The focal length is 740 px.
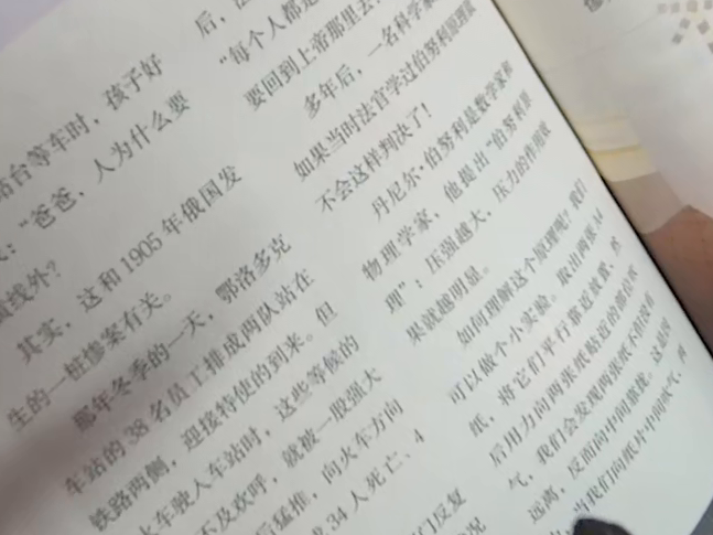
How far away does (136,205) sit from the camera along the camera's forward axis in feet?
0.46

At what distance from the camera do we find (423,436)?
174 mm

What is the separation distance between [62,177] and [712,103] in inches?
5.97

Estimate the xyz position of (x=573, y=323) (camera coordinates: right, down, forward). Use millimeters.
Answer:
(49, 11, 187)

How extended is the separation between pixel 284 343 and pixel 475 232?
4.9 cm

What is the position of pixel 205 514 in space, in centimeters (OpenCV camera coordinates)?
(-3.2, 4.7, 15.9)

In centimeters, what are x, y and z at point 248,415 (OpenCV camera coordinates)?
(-2.4, 2.8, 15.8)

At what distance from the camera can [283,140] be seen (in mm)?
148

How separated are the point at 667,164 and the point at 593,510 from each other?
0.08 m

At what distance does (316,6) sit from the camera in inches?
5.81

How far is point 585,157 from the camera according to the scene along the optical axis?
0.20 metres

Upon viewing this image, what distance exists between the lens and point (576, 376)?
18.9 cm

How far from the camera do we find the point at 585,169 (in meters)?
0.19

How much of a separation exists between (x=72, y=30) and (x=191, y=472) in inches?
3.40

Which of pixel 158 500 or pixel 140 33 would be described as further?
pixel 158 500

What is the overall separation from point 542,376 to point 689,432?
0.05 m

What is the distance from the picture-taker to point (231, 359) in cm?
15.5

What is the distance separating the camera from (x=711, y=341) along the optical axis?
22.7 centimetres

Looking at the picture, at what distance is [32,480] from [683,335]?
0.538ft
